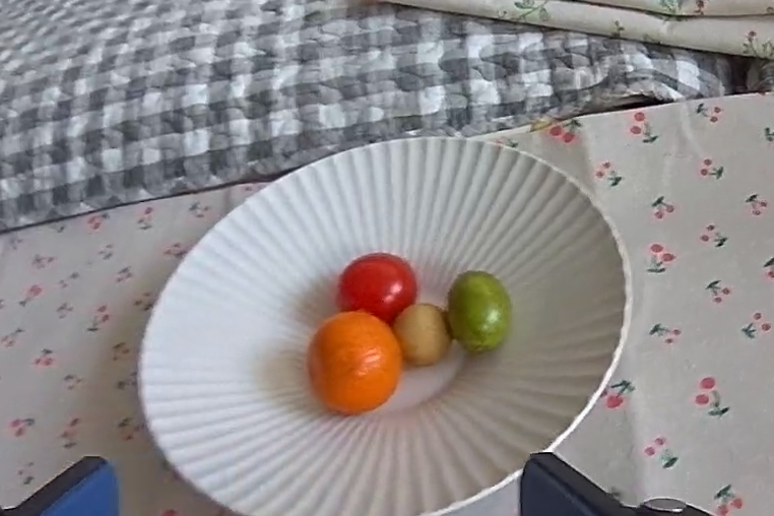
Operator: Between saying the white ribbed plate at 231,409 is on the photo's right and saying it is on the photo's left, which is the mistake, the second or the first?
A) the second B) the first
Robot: B
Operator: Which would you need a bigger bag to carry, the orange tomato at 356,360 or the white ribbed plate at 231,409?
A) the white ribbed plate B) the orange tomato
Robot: A
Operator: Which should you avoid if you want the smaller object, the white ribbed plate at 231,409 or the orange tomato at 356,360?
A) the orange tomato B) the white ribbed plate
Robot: B
